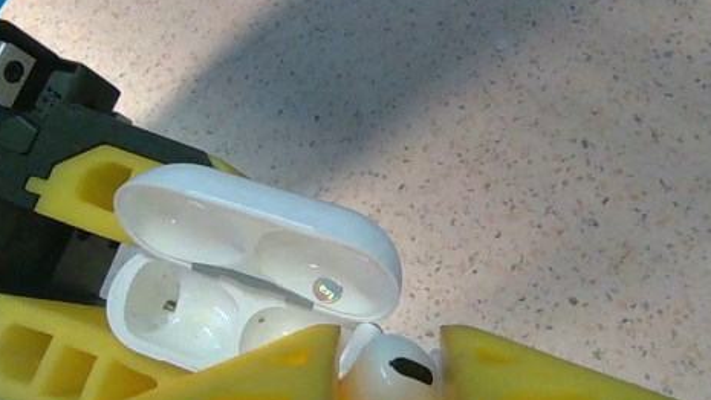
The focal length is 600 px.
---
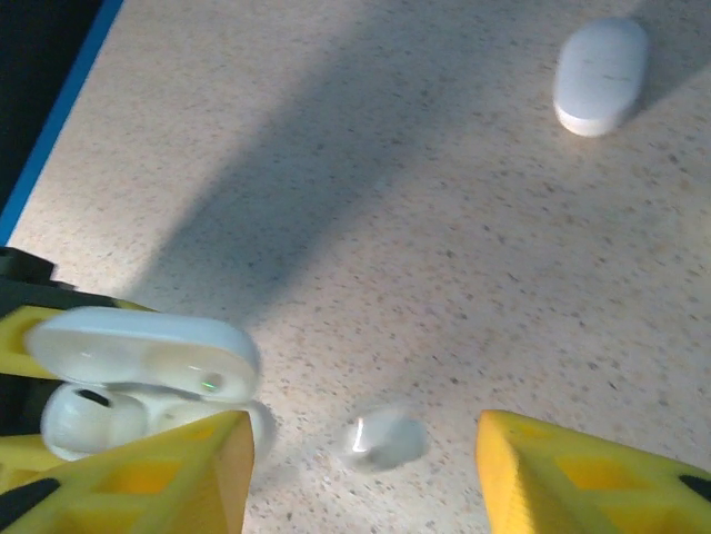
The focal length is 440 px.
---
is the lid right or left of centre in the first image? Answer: left
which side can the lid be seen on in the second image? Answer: left
